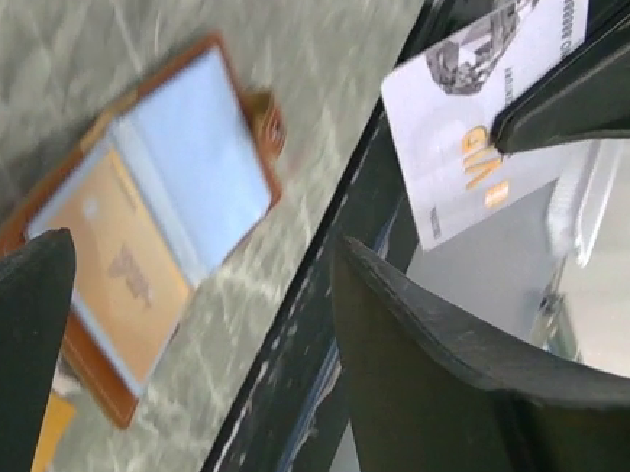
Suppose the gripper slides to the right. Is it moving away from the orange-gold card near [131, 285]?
yes
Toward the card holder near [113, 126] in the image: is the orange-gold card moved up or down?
up
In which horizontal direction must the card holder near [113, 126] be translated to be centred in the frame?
right
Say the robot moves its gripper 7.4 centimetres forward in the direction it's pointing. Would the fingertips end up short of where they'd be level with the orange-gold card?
no
